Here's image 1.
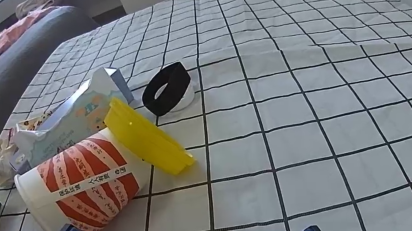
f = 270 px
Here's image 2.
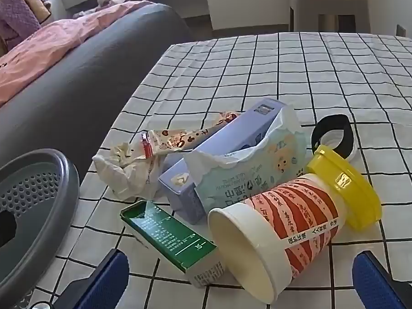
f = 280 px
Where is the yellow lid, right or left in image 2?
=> right
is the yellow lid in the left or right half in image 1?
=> left
